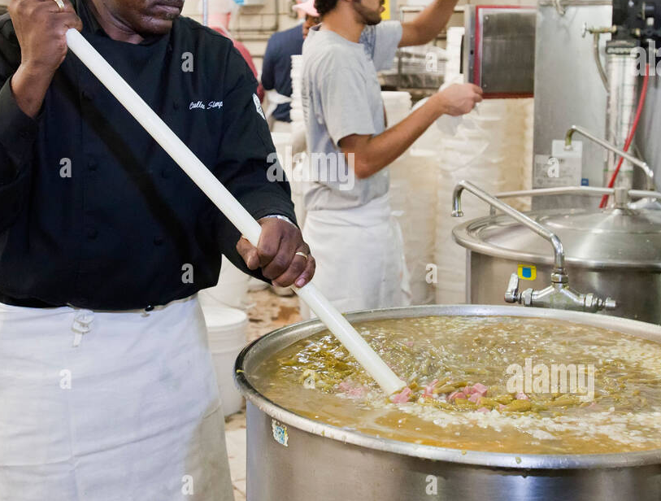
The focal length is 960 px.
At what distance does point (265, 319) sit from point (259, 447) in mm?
3977

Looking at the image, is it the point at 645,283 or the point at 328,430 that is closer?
the point at 328,430

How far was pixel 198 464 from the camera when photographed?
1.98 m

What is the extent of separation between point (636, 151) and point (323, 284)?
3.92 feet

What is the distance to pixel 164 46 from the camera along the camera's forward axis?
1.90 meters

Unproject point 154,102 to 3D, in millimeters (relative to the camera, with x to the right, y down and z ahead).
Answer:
(-347, -291, 1875)

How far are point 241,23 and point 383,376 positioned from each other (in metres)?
6.53

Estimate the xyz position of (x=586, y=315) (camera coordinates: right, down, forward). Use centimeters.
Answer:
(52, 13, 198)

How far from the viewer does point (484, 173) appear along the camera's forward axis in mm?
4692

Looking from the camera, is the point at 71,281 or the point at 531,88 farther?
the point at 531,88

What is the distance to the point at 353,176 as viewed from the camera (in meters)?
3.20

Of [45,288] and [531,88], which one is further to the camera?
[531,88]

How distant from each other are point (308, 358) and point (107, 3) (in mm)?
782

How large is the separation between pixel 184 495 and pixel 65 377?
346mm

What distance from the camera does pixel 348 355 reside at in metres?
1.84

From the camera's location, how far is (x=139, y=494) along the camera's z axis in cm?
190

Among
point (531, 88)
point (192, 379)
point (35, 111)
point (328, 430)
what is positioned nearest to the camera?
point (328, 430)

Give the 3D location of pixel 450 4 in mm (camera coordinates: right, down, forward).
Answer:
(476, -980, 3790)

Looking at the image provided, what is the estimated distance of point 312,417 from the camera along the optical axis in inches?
57.8

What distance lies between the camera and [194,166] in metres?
1.63

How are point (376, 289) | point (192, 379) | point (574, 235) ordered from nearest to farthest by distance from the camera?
point (192, 379) < point (574, 235) < point (376, 289)

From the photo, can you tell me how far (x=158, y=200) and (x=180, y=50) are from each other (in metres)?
0.32

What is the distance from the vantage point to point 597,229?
8.00ft
